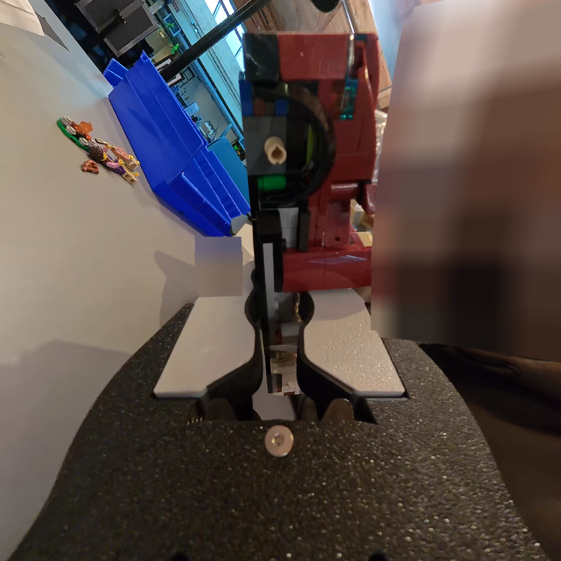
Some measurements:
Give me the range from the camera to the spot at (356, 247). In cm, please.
9.2
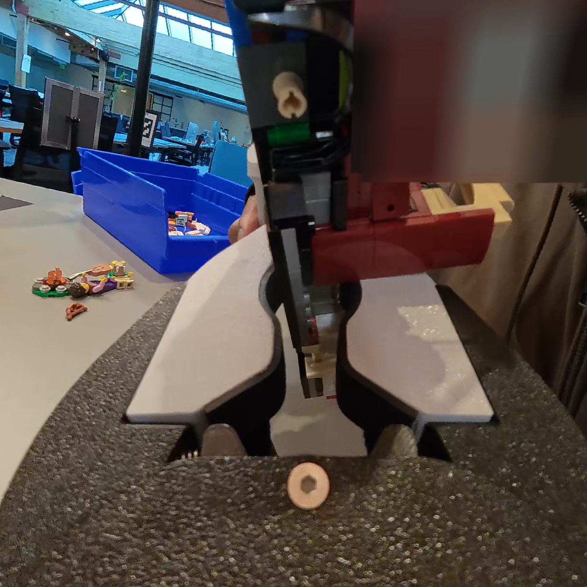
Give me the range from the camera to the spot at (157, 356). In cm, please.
7.8
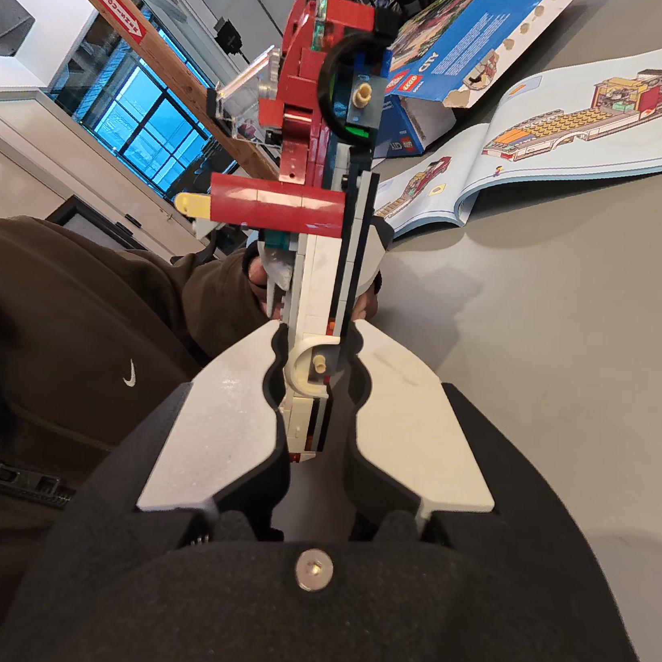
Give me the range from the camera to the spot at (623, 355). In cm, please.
15.1
